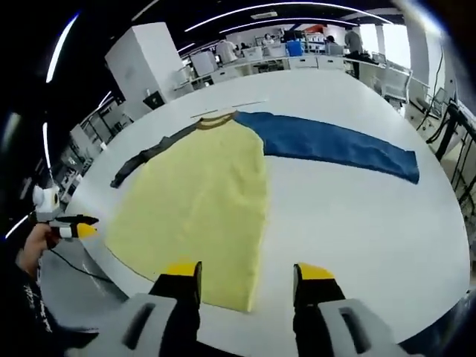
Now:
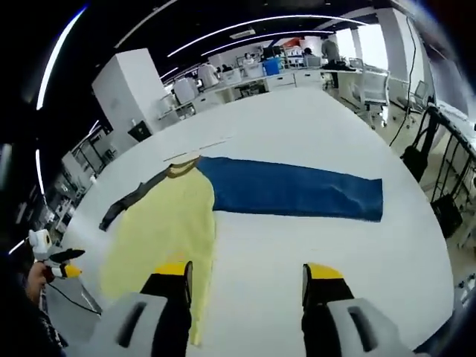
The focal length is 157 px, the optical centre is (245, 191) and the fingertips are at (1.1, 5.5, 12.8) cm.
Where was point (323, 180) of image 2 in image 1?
[369, 143]
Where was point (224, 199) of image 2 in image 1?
[274, 146]
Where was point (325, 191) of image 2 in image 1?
[372, 151]
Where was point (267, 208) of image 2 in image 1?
[322, 157]
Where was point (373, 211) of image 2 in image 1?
[412, 174]
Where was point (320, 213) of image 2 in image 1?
[372, 168]
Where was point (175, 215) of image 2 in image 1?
[211, 162]
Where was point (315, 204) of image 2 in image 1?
[366, 160]
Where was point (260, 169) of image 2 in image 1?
[309, 125]
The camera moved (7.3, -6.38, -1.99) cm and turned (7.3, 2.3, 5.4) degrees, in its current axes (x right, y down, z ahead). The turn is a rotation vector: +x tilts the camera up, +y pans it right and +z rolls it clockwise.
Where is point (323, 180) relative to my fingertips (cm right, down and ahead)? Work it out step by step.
Same point in image 1: (369, 143)
Lens distortion: too large to triangulate
Estimated depth ≈ 25.5 cm
Right of the camera ≈ 13.8 cm
Down from the camera ≈ -1.9 cm
From the fingertips = (right, down, depth) - fingertips = (13.8, -1.9, 25.5) - (1.1, 5.5, 12.8) = (12.7, -7.4, 12.7) cm
Between the fingers? no
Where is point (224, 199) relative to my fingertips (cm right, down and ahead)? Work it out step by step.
Same point in image 1: (274, 146)
Lens distortion: small
Without the rotation = (274, 146) rotated by (-7.3, -2.3, -5.4) degrees = (264, 165)
Parallax in x = 264 - 224 = 40 px
Pixels from centre = 264 - 245 = 19 px
Depth = (focal length × move right - pixels from centre × move ahead) / parallax = (157 × 7.3 - 19 × (-1.99)) / 40 = (1146.1 - (-37.81)) / 40 = 1183.91 / 40 = 29.6 cm
Right of the camera = (x - centre x) × depth / focal length = (224 - 245) × 29.6 / 157 = -4.0 cm
Down from the camera = (y - centre y) × depth / focal length = (199 - 191) × 29.6 / 157 = 1.5 cm
From the fingertips = (right, down, depth) - fingertips = (-4.0, 1.5, 29.6) - (1.1, 5.5, 12.8) = (-5.1, -4.0, 16.8) cm
Between the fingers? no
